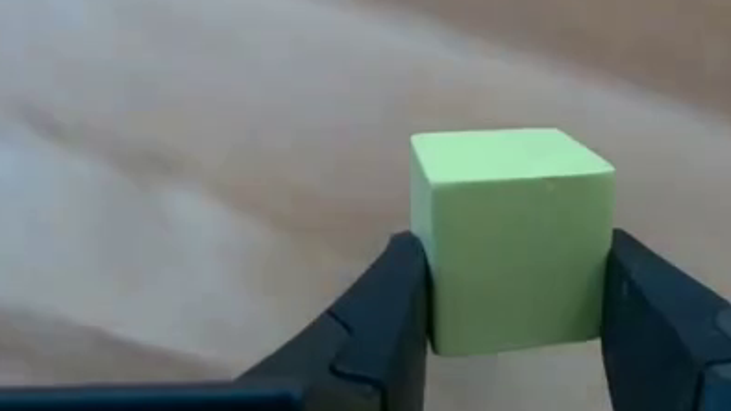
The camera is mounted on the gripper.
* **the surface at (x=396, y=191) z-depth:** 13.5cm
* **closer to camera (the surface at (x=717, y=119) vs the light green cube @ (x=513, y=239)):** The light green cube @ (x=513, y=239)
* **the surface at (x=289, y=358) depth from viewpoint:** 6.7cm
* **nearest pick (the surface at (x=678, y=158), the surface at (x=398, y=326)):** The surface at (x=398, y=326)
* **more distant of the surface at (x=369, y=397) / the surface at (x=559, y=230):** The surface at (x=559, y=230)
